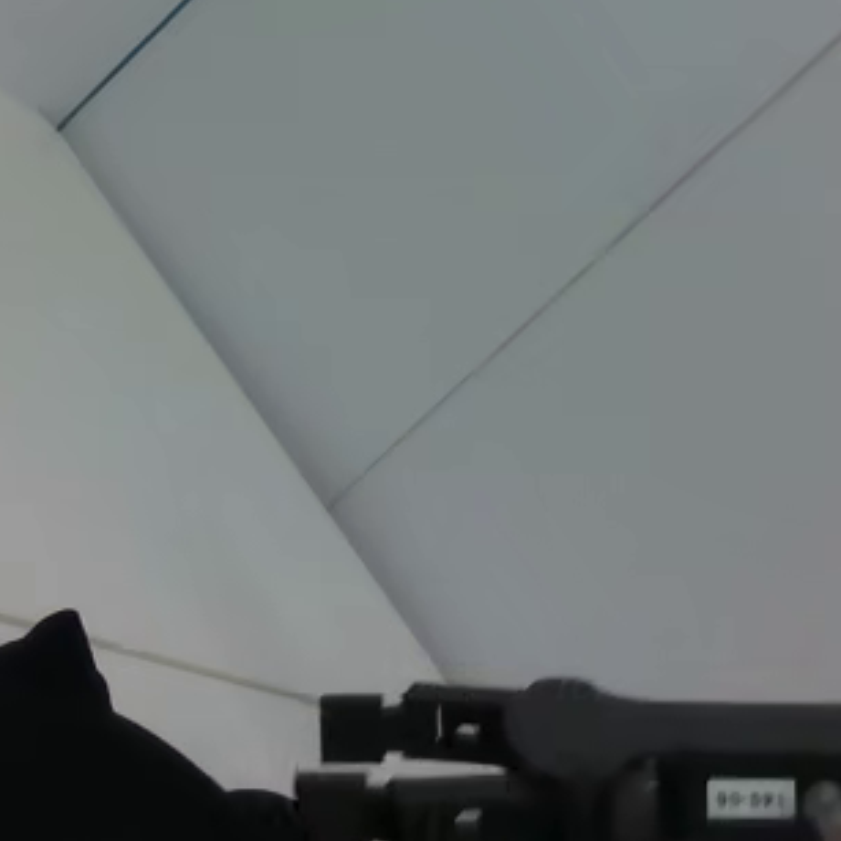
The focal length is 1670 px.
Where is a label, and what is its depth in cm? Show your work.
Location: (732, 801)
Edge pixels: (708, 799), (795, 799)
Apparent size = 795 - 708 = 87 px
Actual size ≈ 2.4 cm
Distance from the camera = focal length × actual size / apparent size = 1670 × 2.4 / 87 = 46.1 cm
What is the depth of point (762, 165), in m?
1.00
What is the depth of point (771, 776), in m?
0.47
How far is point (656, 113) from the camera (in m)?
1.04
